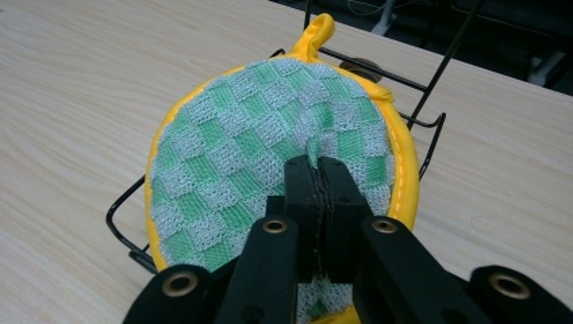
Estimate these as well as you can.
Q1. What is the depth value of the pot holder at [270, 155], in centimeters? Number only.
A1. 12.1

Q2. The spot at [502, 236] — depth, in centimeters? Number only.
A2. 21.9

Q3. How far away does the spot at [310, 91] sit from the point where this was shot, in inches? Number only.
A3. 5.3

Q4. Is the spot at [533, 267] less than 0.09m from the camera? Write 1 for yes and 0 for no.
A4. 0

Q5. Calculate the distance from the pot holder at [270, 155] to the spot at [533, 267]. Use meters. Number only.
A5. 0.214

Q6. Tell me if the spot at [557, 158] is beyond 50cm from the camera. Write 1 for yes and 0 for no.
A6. 0

